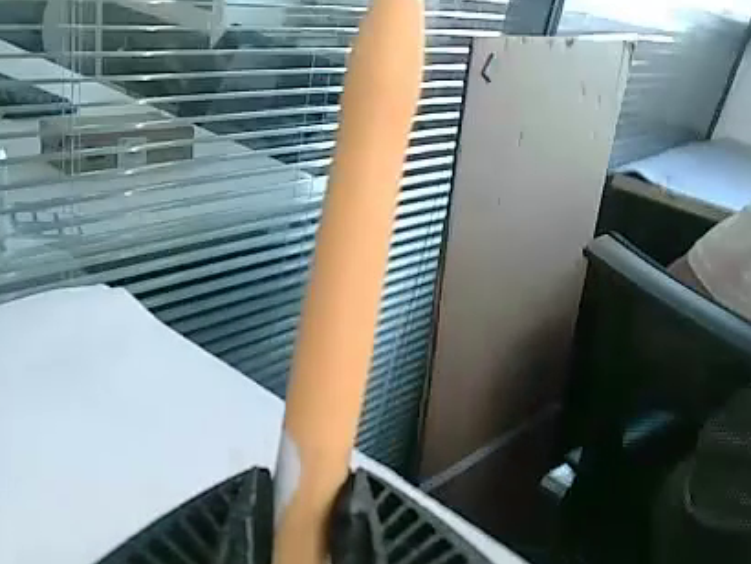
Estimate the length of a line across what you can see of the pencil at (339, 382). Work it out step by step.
Physical size ≈ 1.3 cm
Edges: (293, 374), (364, 387)
Size in pixels = sqrt((364 - 293)^2 + (387 - 374)^2) = 72 px
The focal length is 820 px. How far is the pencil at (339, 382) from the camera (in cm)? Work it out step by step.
Distance = focal length * physical size / size in pixels = 820 * 1.3 / 72 = 14.8 cm
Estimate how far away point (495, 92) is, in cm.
106.8
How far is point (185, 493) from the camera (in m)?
0.563
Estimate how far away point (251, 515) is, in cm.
12.5
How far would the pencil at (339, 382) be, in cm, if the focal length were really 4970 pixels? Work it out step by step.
Distance = focal length * physical size / size in pixels = 4970 * 1.3 / 72 = 89.7 cm
